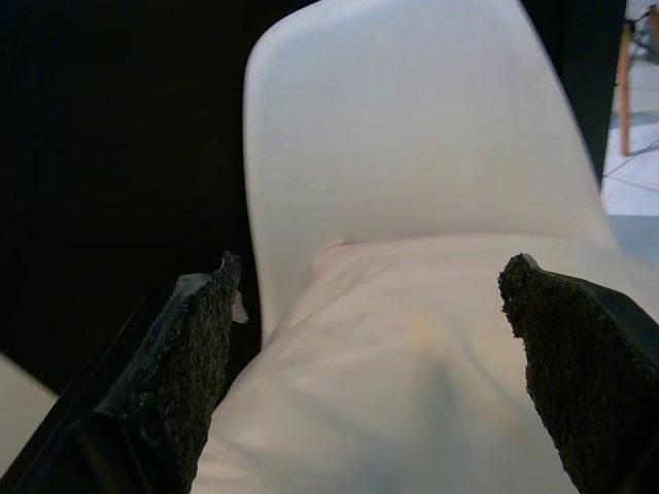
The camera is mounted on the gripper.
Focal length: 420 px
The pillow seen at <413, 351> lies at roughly 29 cm from the camera.
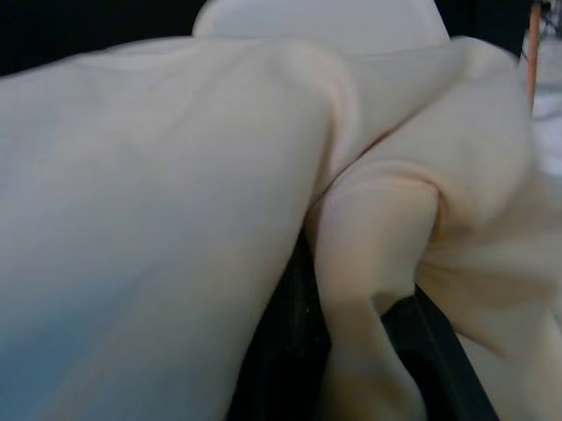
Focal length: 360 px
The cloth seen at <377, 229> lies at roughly 6 cm from the camera.
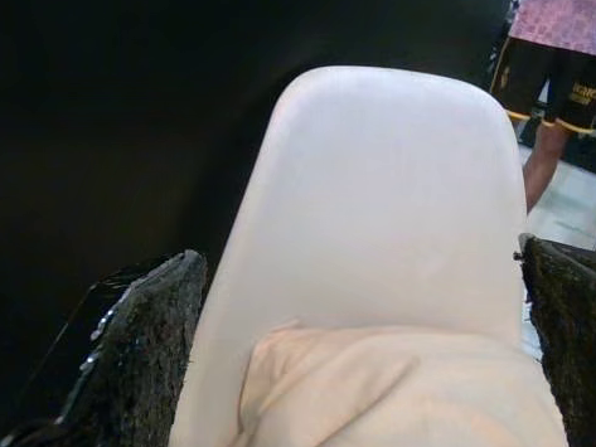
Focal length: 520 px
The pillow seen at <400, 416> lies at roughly 41 cm from the camera.
